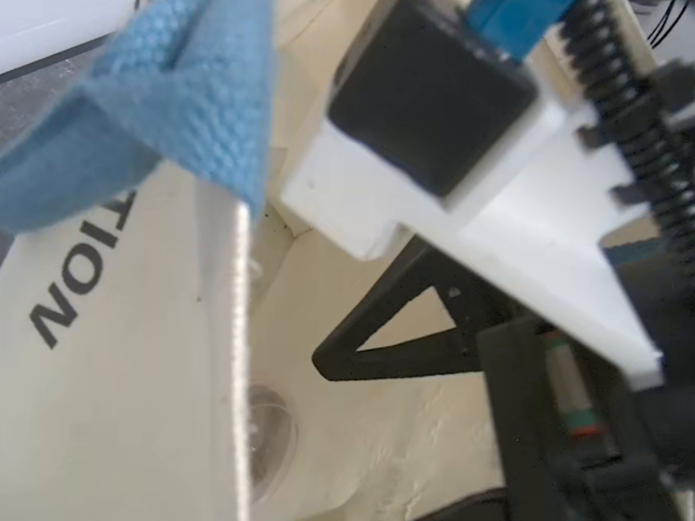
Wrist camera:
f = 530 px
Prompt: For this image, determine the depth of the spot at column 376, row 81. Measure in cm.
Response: The spot at column 376, row 81 sits about 10cm away.

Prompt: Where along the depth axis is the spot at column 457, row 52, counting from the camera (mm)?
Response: 102mm or so.

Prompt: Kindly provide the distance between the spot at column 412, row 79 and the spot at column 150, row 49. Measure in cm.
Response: About 5cm apart.

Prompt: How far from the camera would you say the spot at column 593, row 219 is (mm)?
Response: Close to 138mm.

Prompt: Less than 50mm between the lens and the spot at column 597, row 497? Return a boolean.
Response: False

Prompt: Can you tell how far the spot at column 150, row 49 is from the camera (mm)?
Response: 72mm.

